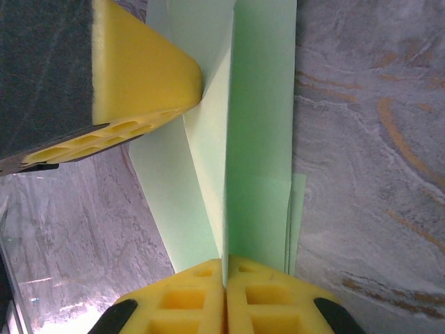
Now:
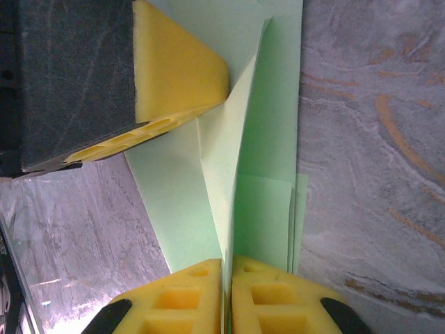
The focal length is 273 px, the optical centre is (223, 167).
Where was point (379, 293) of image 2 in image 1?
[377, 294]
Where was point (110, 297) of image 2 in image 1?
[102, 295]
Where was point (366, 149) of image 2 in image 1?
[366, 151]
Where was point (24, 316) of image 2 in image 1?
[12, 315]
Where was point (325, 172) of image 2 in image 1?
[325, 172]
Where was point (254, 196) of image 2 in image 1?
[254, 195]
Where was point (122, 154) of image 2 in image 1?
[121, 151]
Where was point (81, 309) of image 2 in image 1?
[72, 308]
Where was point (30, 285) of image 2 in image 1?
[20, 283]
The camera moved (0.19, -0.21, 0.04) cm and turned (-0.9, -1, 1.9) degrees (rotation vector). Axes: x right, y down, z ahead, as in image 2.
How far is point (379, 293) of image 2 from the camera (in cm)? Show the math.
Match in image 1: (377, 294)
Lens distortion: small
Without the rotation = (377, 294) rotated by (0.9, 1, -1.9) degrees = (386, 285)
Parallax in y = 285 - 293 = -8 px, too small to triangulate
Estimated depth ≈ 6.8 cm
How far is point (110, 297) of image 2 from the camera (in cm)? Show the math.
Match in image 1: (102, 295)
Lens distortion: small
Without the rotation = (102, 295) rotated by (0.9, 1, -1.9) degrees = (113, 293)
Parallax in y = 293 - 297 = -4 px, too small to triangulate
Estimated depth ≈ 16.0 cm
